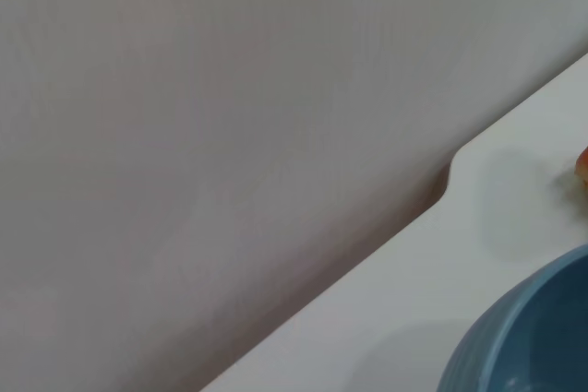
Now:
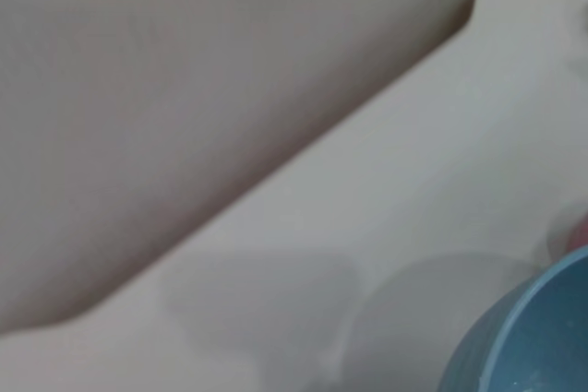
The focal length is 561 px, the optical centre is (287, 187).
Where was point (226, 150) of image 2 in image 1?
[206, 323]
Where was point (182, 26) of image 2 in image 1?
[163, 211]
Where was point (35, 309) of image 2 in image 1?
out of view
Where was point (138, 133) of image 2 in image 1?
[114, 311]
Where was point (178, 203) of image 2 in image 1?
[153, 379]
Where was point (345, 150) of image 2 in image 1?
[327, 323]
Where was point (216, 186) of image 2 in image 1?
[194, 359]
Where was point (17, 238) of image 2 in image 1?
out of view
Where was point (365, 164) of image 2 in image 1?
[346, 338]
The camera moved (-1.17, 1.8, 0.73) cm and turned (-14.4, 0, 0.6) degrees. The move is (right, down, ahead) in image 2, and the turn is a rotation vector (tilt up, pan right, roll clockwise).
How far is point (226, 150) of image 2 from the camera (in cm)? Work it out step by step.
In image 1: (206, 323)
Lens distortion: small
Corrected for the turn = (206, 323) rotated by (14.4, 0, -0.6) degrees = (209, 180)
Disparity in y = 180 - 150 = 30 px
Pixels from centre = 180 - 187 = -7 px
Depth = (focal length * move down - pixels from centre * move ahead) / disparity = (561 * 1.8 - (-7) * 0.73) / 30 = (1009.8 - (-5.11)) / 30 = 1014.91 / 30 = 33.8 cm
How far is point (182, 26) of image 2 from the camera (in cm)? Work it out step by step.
In image 1: (163, 211)
Lens distortion: small
Corrected for the turn = (163, 211) rotated by (14.4, 0, -0.6) degrees = (160, 70)
Disparity in y = 70 - 26 = 44 px
Pixels from centre = 70 - 187 = -117 px
Depth = (focal length * move down - pixels from centre * move ahead) / disparity = (561 * 1.8 - (-117) * 0.73) / 44 = (1009.8 - (-85.41)) / 44 = 1095.21 / 44 = 24.9 cm
